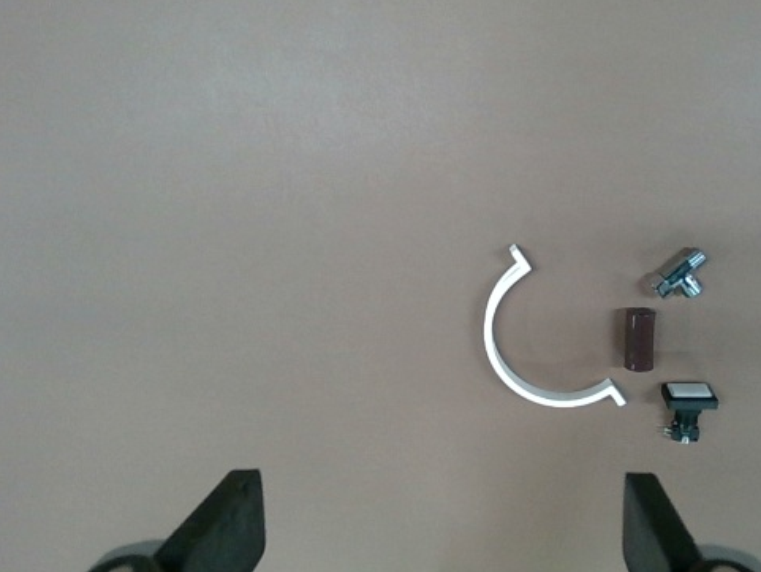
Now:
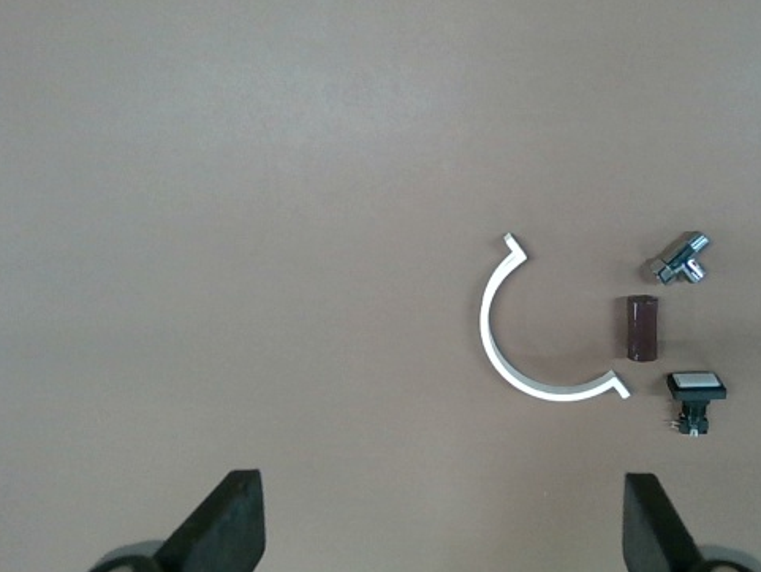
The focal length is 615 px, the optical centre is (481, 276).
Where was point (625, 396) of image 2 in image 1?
[621, 404]
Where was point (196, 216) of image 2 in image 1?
[209, 218]
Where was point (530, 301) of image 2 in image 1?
[533, 310]
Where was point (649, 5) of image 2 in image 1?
[657, 28]
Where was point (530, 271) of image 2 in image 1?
[534, 281]
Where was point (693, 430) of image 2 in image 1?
[685, 437]
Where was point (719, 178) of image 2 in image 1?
[718, 197]
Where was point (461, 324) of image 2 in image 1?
[465, 330]
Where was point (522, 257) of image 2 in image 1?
[527, 268]
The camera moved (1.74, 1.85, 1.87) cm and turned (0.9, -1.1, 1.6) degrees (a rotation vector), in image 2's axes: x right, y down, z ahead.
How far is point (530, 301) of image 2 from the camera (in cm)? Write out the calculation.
In image 1: (533, 310)
Lens distortion: small
With the camera's turn undone = (533, 310) rotated by (-0.9, 1.1, -1.6) degrees = (546, 318)
Parallax in y = 318 - 301 = 17 px
Pixels from centre = 318 - 276 = 42 px
Depth = (focal length * move down - pixels from centre * move ahead) / parallax = (615 * 1.85 - 42 * 1.87) / 17 = (1137.75 - 78.54) / 17 = 1059.21 / 17 = 62.3 cm
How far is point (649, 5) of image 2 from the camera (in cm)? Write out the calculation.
In image 1: (657, 28)
Lens distortion: small
With the camera's turn undone = (657, 28) rotated by (-0.9, 1.1, -1.6) degrees = (662, 33)
Parallax in y = 33 - 5 = 28 px
Pixels from centre = 33 - 276 = -243 px
Depth = (focal length * move down - pixels from centre * move ahead) / parallax = (615 * 1.85 - (-243) * 1.87) / 28 = (1137.75 - (-454.41)) / 28 = 1592.16 / 28 = 56.9 cm
